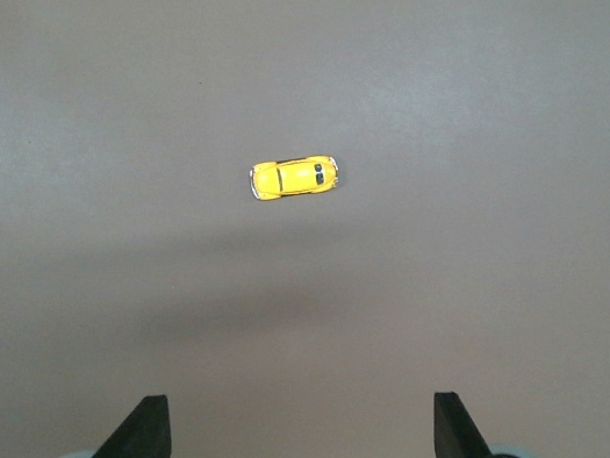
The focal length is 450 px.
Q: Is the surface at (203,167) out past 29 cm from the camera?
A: yes
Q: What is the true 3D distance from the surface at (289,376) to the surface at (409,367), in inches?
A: 6.7 in
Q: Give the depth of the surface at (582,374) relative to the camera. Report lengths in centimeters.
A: 60.0 cm
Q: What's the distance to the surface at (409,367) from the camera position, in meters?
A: 0.620 m
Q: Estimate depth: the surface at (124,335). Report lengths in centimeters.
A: 64.7 cm
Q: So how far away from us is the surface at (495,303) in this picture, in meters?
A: 0.596 m
